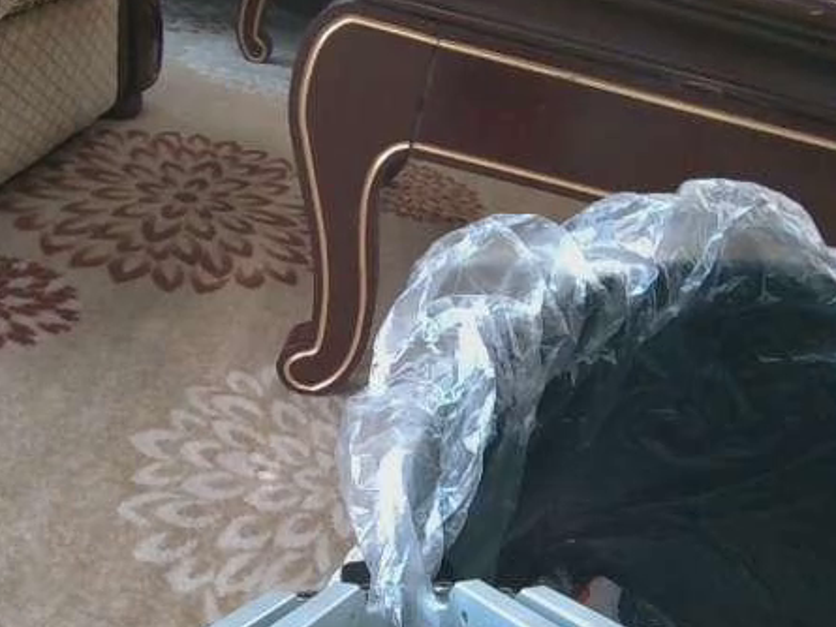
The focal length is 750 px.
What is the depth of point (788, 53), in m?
0.593
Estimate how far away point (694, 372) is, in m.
0.240
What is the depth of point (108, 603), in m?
0.610
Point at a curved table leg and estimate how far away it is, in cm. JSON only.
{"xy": [359, 79], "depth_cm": 66.4}
